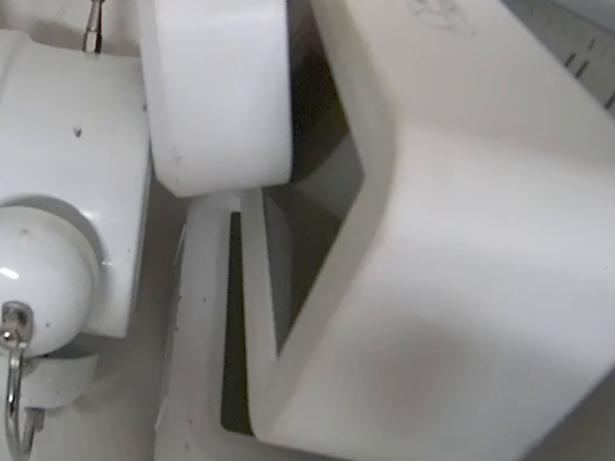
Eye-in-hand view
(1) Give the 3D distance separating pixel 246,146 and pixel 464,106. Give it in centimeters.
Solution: Around 4.7 centimeters.
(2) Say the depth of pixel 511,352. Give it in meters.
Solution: Estimated at 0.114 meters.
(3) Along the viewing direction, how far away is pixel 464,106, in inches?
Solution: Approximately 4.4 inches.
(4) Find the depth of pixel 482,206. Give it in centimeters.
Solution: The depth is 10.1 centimeters.
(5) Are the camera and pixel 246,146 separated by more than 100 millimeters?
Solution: yes
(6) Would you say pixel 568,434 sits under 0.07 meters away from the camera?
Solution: no
